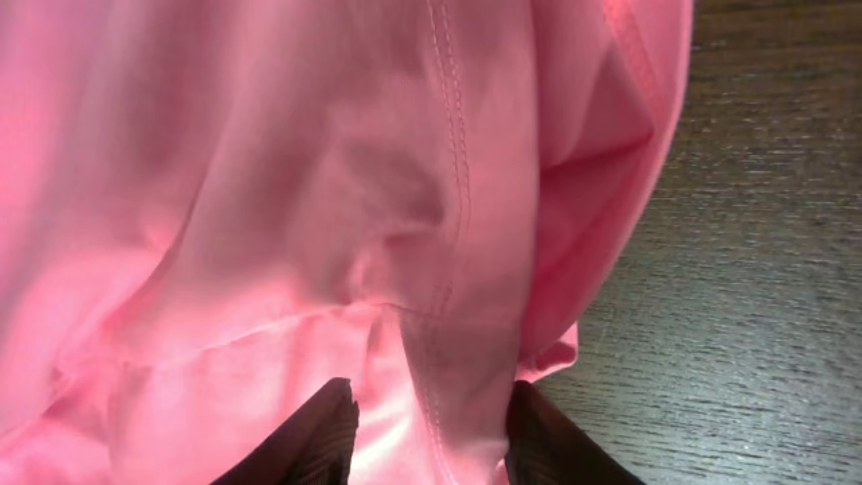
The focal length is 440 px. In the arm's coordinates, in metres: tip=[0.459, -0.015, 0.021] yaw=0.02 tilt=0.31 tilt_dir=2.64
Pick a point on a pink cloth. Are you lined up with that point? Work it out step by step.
Pink cloth: pixel (327, 182)
Spot straight below the gripper: (451, 347)
Error right in the image ≈ -0.032 m
Error up in the image ≈ 0.043 m
Image right, in the arm's axes = (cos(yaw), sin(yaw)) = (cos(0.02), sin(0.02)) = (1.000, 0.020)
Image up, in the arm's axes = (-sin(yaw), cos(yaw)) = (-0.020, 1.000)
Move = error right * image right + error up * image up = -0.032 * (1.000, 0.020) + 0.043 * (-0.020, 1.000) = (-0.033, 0.042) m
New position = tip + move = (0.459, -0.015) + (-0.033, 0.042) = (0.426, 0.027) m
Distance to move = sqrt((-0.033)^2 + 0.042^2) = 0.053 m
Lined up (within 0.02 m)? 0.053 >= 0.02, so no
